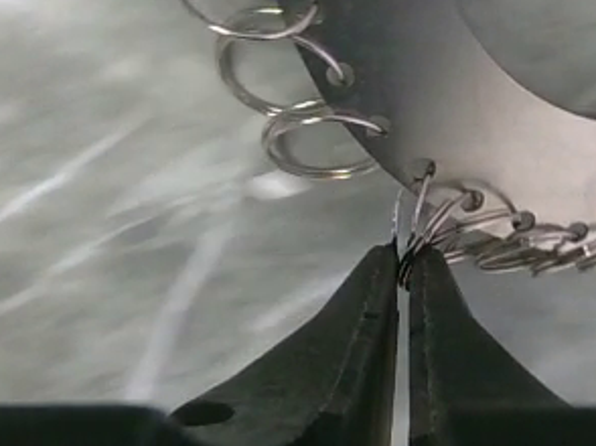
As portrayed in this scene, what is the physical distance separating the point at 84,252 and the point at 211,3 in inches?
2.12

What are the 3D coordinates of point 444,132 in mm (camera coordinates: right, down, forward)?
(27, -17, 146)

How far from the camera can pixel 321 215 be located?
157 millimetres

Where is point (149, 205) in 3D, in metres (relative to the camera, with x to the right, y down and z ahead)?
(-0.027, -0.003, 0.154)

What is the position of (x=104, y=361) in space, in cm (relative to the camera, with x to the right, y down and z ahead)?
(-3.8, 2.8, 17.0)

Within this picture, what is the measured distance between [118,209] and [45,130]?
19 millimetres

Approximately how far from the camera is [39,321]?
16.5 cm

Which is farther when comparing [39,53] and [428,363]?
[39,53]

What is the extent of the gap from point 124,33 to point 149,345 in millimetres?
64

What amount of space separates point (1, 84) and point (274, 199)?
0.05m

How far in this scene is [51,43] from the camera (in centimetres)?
13.9

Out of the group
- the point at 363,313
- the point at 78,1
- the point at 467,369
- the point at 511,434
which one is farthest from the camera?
the point at 78,1

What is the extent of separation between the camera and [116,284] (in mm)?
162

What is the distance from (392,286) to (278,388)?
0.04 metres

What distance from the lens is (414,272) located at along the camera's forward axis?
0.425ft

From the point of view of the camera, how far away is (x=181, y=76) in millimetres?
143

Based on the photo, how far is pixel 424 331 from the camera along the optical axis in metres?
0.10

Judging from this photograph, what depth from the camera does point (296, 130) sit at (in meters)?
0.15

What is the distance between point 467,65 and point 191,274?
67 mm

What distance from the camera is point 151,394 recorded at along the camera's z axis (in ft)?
0.57

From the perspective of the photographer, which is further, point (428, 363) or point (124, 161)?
point (124, 161)

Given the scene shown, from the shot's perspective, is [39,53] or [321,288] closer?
[39,53]

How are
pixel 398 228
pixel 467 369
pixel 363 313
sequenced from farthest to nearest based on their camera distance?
pixel 398 228 → pixel 363 313 → pixel 467 369
